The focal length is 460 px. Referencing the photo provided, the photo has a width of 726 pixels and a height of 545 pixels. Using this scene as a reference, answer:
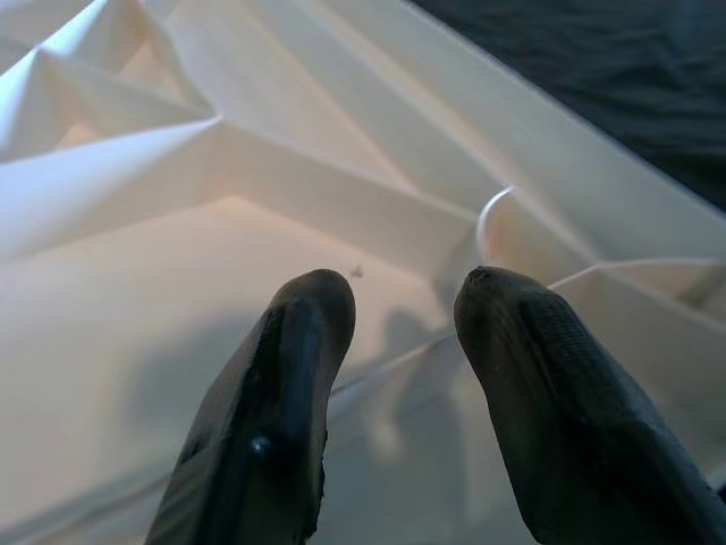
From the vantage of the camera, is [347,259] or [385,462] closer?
[385,462]

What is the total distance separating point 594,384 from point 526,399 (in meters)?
0.011

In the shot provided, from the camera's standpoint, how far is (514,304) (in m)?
0.074

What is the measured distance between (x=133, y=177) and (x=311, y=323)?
0.400ft

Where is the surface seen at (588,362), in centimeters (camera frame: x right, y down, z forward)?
(3.0, 1.2, 6.2)

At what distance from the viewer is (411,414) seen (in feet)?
0.437

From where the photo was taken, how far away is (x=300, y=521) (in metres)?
0.065

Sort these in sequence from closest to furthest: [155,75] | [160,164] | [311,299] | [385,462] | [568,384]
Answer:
[568,384] → [311,299] → [385,462] → [160,164] → [155,75]

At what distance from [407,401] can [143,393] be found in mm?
76

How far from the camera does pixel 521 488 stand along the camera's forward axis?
0.072 meters

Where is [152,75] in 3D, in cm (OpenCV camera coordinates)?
(-11.0, -10.1, 24.0)

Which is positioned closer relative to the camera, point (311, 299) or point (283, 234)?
point (311, 299)

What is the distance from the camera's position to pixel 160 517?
58 mm

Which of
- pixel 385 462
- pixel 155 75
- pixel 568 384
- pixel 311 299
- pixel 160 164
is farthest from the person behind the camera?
pixel 155 75

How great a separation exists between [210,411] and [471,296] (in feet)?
0.169

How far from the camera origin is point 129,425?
0.126 meters

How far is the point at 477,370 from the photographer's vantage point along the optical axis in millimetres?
94

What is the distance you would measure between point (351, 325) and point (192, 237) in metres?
0.104

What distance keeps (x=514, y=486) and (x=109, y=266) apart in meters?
0.148

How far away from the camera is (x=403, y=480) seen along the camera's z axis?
11.9 centimetres

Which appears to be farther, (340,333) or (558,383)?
(340,333)

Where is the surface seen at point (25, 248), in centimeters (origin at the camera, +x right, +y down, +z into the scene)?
(-11.4, -0.8, 15.6)

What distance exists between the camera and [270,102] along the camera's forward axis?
24.3cm
